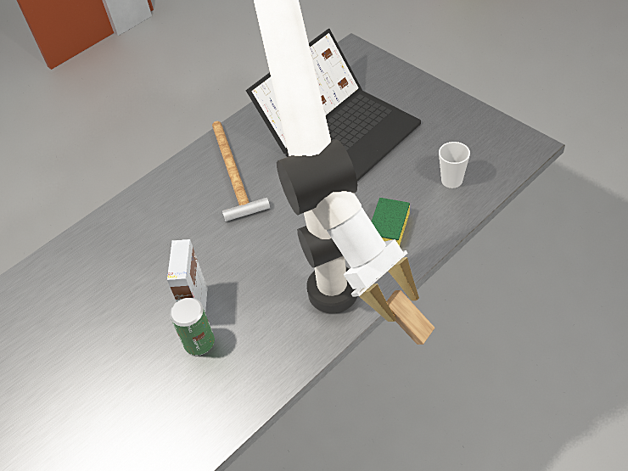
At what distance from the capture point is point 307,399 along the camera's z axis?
91.54 inches

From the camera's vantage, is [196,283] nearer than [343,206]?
No

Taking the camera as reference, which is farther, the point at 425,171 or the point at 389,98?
the point at 389,98

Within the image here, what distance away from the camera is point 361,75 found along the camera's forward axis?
199.3 cm

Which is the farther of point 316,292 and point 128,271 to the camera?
point 128,271

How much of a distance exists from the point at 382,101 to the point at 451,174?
34.7 cm

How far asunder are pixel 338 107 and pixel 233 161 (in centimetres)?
32.0

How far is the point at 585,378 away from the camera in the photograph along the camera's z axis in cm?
228.3

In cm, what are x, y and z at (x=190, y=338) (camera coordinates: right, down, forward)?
(-24.4, 20.3, 142.7)

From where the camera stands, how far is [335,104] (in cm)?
189.1

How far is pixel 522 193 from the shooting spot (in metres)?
2.782

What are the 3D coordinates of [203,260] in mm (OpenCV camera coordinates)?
(-251, 58, 1638)

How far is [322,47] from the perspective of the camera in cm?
185.7

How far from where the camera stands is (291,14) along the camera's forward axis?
1022 millimetres

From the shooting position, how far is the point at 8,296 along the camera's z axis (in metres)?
1.625

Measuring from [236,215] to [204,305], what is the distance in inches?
9.76

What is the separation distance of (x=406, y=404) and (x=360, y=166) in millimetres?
893
